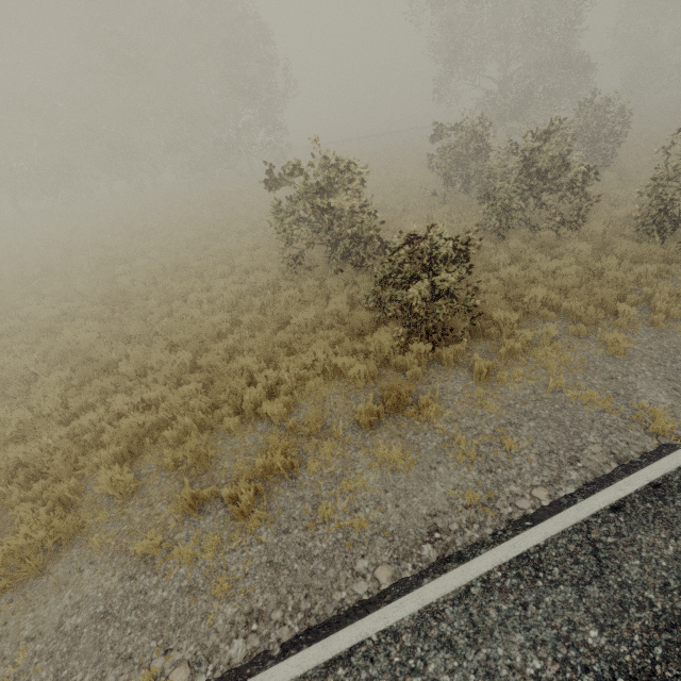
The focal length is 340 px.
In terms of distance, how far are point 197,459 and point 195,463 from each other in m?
0.09

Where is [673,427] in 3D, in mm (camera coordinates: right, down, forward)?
(4856, 1266, 4973)

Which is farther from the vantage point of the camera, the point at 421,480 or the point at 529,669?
the point at 421,480

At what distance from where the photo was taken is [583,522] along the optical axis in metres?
4.07

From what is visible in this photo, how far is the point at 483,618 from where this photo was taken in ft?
11.3

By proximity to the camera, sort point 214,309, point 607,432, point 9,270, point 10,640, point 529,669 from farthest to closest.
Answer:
point 9,270 → point 214,309 → point 607,432 → point 10,640 → point 529,669

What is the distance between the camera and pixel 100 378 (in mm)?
8008

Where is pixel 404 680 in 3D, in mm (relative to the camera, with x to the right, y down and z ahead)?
(597, 3151, 3156)

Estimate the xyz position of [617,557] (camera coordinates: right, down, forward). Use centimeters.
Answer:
(304, 237, 373)

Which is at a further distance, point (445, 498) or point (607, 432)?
point (607, 432)

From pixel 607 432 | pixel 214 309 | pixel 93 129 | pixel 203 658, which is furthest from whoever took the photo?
pixel 93 129

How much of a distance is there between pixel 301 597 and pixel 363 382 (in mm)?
3691

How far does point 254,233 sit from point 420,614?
1499 cm

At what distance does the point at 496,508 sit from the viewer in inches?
177

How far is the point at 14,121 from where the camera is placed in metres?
22.5

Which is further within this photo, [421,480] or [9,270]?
[9,270]

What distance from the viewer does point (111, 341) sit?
9.27 metres

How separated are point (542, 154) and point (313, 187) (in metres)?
7.02

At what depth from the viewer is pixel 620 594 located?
11.3 ft

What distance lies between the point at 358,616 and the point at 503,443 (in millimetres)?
3146

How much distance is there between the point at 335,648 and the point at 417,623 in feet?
2.85

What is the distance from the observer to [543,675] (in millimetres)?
3055

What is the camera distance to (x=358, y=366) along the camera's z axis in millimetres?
6664
